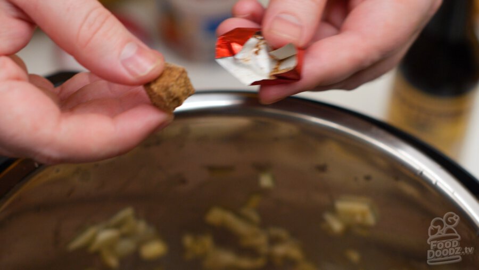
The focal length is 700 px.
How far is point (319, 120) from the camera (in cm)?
34.6
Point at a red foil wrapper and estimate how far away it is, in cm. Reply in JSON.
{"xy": [238, 46], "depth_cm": 28.9}
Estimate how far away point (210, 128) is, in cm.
36.0
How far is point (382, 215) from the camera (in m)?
0.361
